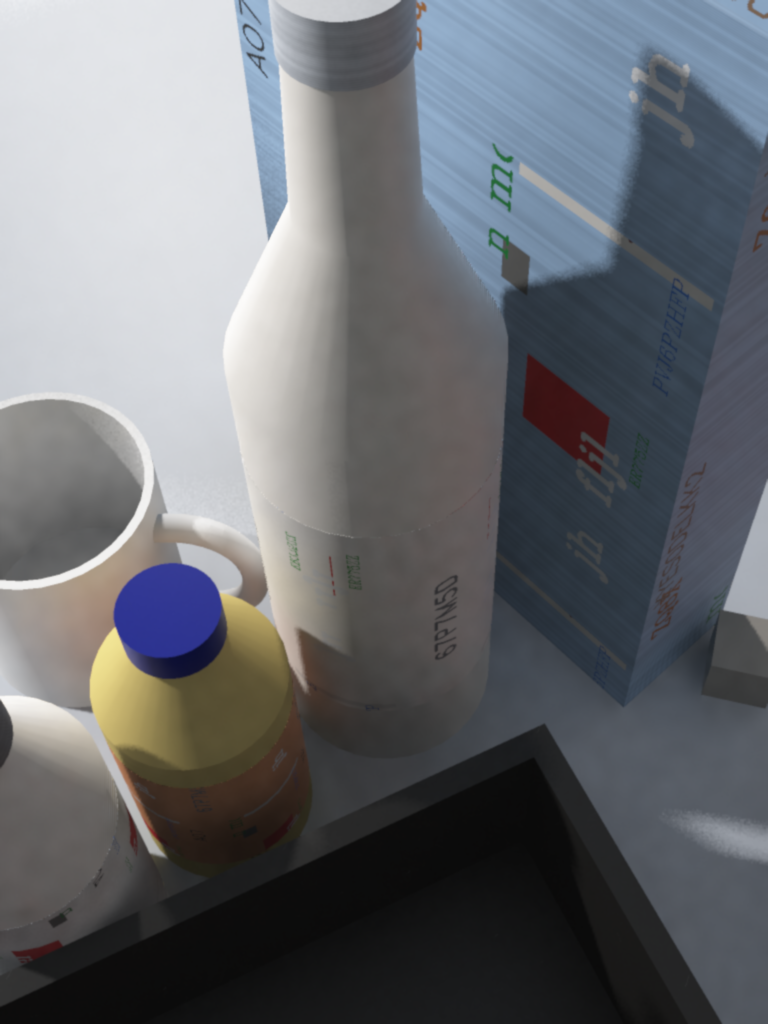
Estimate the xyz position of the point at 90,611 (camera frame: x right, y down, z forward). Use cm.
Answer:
(-9.8, 3.3, 47.9)

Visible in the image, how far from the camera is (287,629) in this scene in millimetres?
466

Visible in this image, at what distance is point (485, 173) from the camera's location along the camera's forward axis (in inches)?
15.08

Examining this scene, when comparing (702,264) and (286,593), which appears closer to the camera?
(702,264)

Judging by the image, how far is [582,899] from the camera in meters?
0.447

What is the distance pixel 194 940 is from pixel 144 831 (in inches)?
3.29

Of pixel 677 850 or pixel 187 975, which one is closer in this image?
pixel 187 975

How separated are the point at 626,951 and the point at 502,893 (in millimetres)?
70

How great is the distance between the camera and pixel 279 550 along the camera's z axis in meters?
0.418

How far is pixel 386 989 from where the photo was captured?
46.8cm

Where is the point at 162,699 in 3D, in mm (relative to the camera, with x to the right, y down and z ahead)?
(-63, 53, 405)

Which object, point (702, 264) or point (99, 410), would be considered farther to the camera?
point (99, 410)

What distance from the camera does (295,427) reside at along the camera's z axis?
35.9cm

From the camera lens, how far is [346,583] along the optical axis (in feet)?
1.354

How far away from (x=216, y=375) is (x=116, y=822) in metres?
0.259

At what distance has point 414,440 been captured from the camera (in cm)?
35.9

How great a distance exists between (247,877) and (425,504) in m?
0.125
